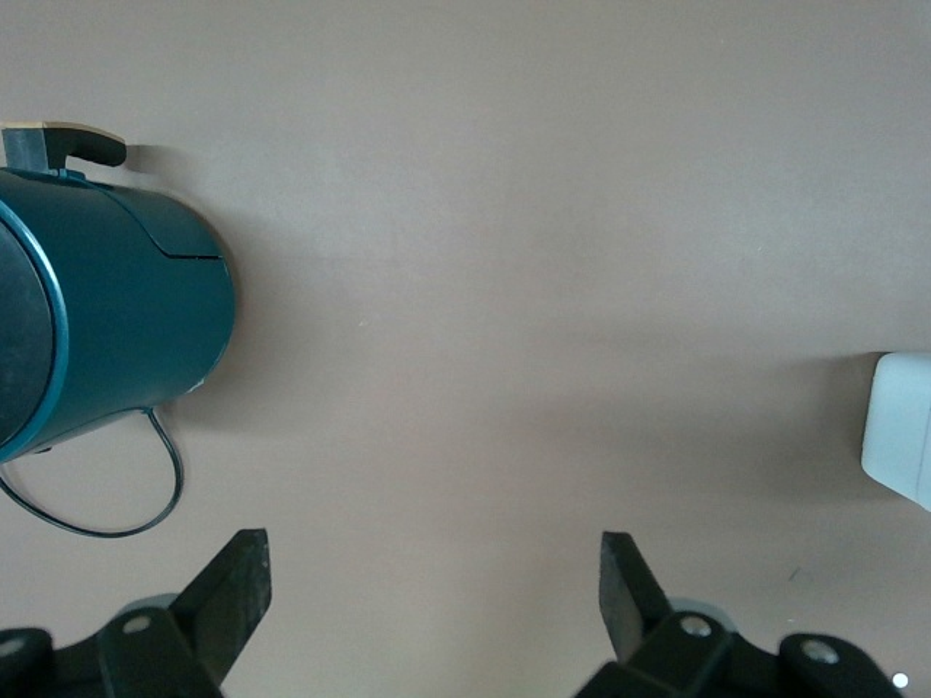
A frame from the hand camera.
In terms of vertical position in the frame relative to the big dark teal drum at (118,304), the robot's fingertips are further down.
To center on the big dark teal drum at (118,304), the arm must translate left.
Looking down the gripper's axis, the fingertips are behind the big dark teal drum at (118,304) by 259 millimetres.
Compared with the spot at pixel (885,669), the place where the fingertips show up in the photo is higher.
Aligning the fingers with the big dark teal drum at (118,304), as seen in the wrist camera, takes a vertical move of 77 millimetres up.
